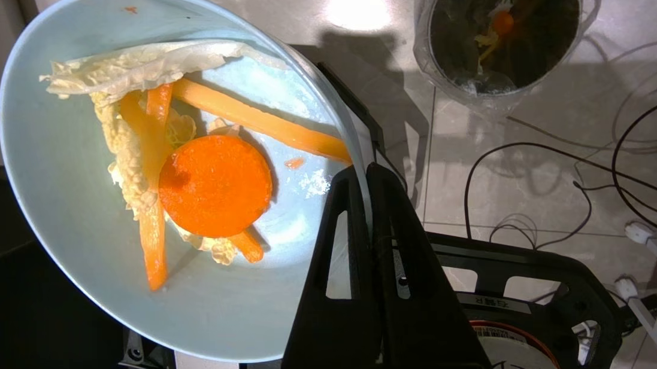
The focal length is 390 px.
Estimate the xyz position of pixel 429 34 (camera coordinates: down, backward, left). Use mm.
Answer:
(-217, -563, -146)

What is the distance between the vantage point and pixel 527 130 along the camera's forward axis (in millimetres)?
886

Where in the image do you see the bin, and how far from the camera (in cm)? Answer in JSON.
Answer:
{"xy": [502, 36], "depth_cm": 71.4}

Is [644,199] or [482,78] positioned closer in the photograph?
[482,78]

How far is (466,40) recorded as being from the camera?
68.5 centimetres

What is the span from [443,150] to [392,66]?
0.24m

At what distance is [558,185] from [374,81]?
50.5cm

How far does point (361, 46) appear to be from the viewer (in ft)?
2.92

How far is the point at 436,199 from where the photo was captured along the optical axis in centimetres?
99.8

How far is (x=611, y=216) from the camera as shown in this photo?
925mm

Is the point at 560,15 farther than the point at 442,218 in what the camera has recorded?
No

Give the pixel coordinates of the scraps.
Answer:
[188, 174]

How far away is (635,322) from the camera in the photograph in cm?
99.9

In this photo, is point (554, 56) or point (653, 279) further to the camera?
point (653, 279)

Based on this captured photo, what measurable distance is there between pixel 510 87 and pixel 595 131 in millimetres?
431

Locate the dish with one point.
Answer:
[68, 228]

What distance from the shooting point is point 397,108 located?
3.045ft

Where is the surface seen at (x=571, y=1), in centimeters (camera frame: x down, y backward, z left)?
(-24.7, -52.1, -32.7)

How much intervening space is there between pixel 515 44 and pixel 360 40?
0.34 m

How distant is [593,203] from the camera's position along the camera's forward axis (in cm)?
92.0
